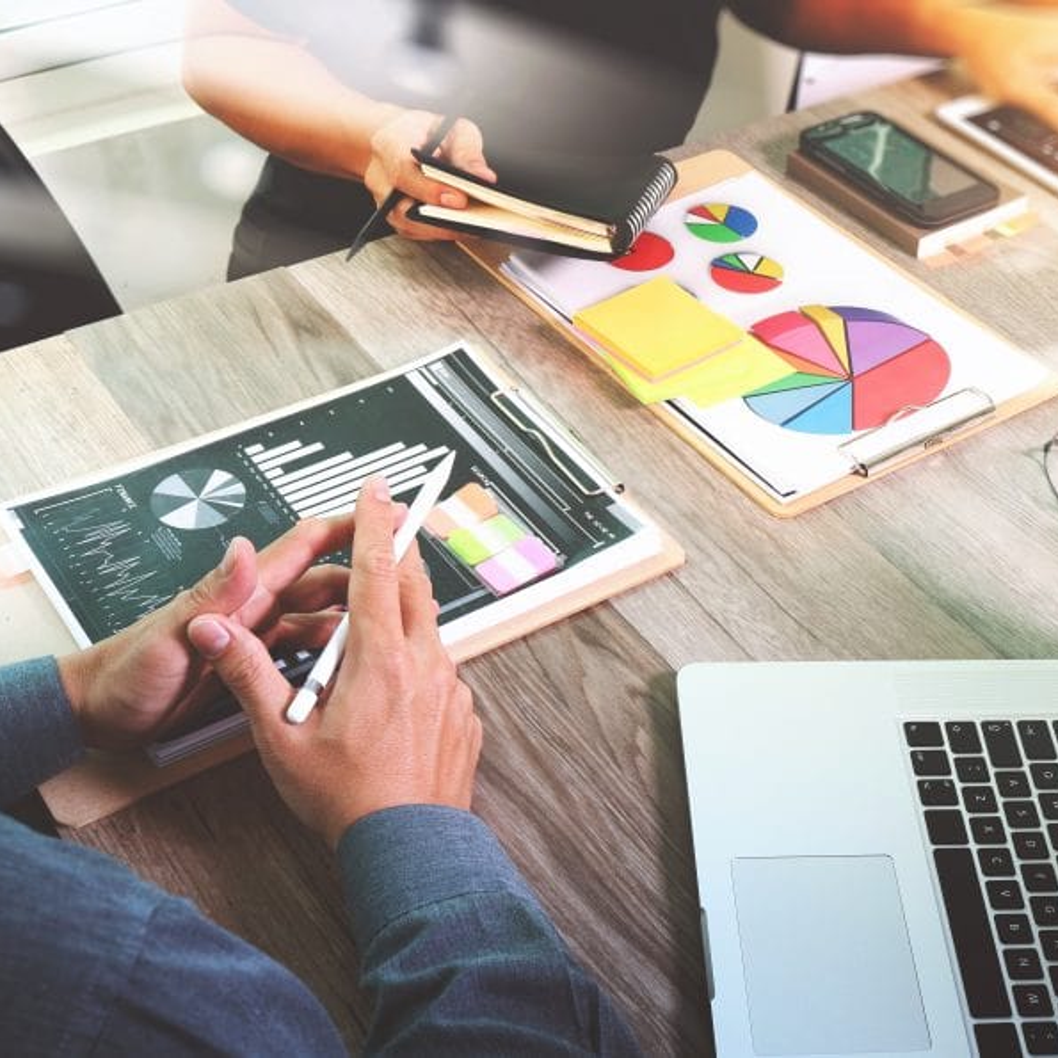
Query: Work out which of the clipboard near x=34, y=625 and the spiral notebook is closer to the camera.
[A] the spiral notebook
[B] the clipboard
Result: [B] the clipboard
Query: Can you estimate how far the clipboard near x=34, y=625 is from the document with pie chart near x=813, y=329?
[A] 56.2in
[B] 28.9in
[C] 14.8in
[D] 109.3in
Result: [C] 14.8in
